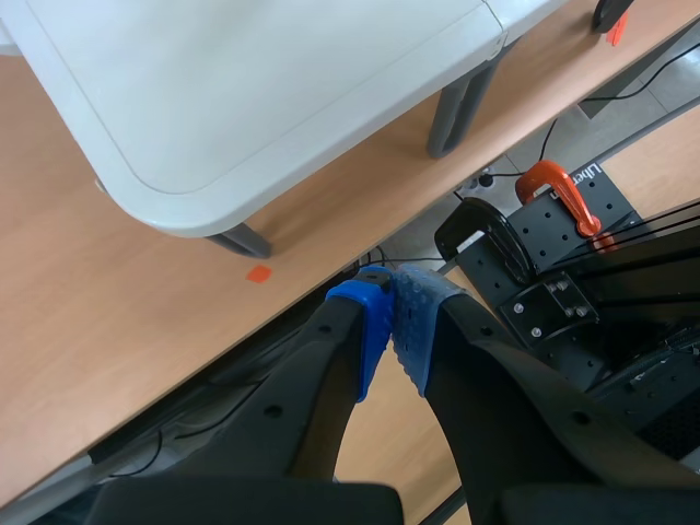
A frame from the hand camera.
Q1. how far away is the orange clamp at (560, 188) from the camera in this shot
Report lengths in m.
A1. 0.456 m

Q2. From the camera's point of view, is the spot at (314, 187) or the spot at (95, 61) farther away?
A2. the spot at (314, 187)

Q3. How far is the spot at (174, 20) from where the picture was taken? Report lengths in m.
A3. 0.284 m

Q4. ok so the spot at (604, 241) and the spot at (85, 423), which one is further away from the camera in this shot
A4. the spot at (85, 423)

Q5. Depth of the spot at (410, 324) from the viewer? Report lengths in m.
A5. 0.122 m

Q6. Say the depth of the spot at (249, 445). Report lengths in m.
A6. 0.063 m

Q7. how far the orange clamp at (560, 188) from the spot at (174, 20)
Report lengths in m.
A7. 0.390 m

